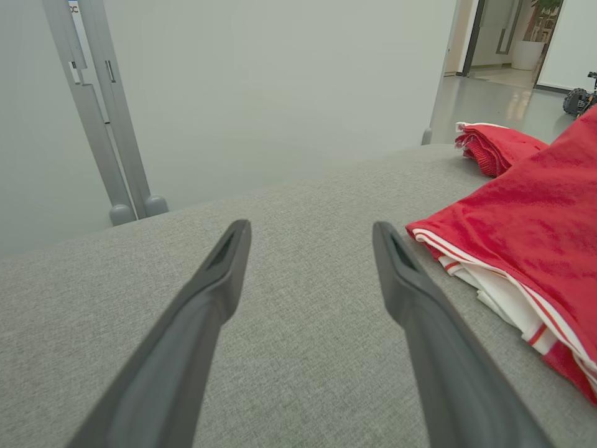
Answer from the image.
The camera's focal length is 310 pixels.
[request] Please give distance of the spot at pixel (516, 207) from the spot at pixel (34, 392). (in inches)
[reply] 14.5 in.
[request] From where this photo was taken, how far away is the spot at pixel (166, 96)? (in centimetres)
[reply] 57.2 cm.
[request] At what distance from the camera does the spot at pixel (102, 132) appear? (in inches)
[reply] 21.4 in.
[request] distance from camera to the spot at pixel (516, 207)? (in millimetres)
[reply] 256 mm.
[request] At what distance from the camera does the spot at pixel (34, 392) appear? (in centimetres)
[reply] 17.1 cm.
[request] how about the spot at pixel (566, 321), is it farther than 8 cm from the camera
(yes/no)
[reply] Yes.
